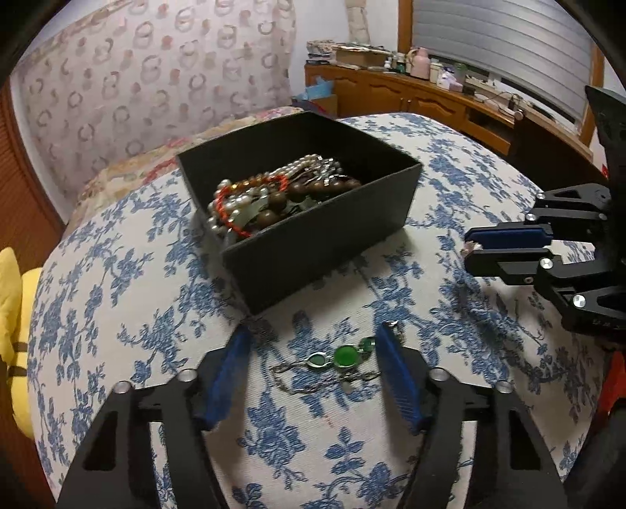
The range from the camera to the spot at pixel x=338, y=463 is 3.3 in.
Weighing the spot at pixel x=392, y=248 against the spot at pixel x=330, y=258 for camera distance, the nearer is the spot at pixel x=330, y=258.
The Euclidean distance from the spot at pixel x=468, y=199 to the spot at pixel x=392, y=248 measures 4.8 in.
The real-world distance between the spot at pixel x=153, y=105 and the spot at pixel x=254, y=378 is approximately 80.1 in.
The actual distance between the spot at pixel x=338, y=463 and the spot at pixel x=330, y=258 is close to 4.4 in.
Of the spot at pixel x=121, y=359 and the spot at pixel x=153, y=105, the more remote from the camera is the spot at pixel x=153, y=105.
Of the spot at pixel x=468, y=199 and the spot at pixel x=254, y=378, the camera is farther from the spot at pixel x=468, y=199.
